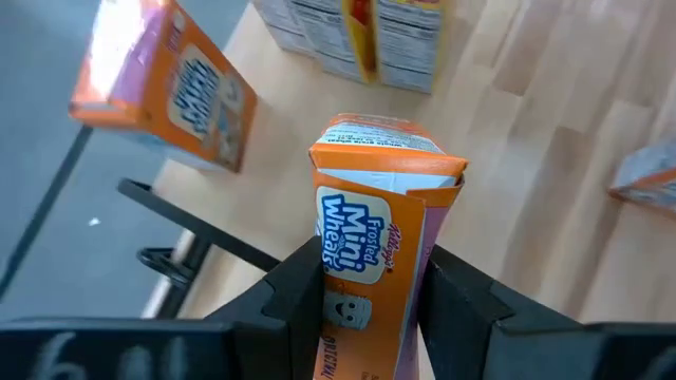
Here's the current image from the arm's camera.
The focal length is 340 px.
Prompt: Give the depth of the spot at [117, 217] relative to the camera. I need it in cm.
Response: The distance from the camera to the spot at [117, 217] is 150.8 centimeters.

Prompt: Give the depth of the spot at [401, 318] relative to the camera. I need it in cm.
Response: The distance from the camera to the spot at [401, 318] is 9.0 centimeters.

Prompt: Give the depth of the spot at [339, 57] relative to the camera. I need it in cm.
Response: The distance from the camera to the spot at [339, 57] is 24.8 centimeters.

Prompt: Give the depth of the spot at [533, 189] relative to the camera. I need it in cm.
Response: The distance from the camera to the spot at [533, 189] is 37.8 centimeters.

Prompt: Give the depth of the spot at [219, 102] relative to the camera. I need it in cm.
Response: The distance from the camera to the spot at [219, 102] is 23.8 centimeters.

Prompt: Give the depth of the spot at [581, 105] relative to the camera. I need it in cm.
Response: The distance from the camera to the spot at [581, 105] is 38.4 centimeters.

